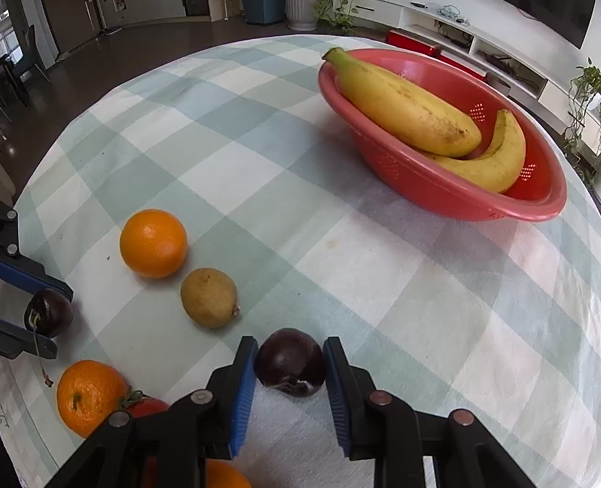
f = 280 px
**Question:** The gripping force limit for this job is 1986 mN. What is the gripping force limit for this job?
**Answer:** The gripping force limit is 1986 mN.

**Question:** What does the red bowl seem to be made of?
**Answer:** Red plastic

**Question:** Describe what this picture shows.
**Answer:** A gripper holds a dark round fruit over a table with a checked cloth, with other fruit on the table, a red bowl of bananas, and a second gripper at the left holding a dark fruit with a stem.

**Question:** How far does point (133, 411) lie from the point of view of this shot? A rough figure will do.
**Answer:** Approx. 0.08 m.

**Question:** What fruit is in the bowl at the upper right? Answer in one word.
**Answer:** Bananas

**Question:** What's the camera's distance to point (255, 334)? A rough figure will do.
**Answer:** Approx. 0.13 m.

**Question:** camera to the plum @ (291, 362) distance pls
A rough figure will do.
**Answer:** Approx. 0.10 m.

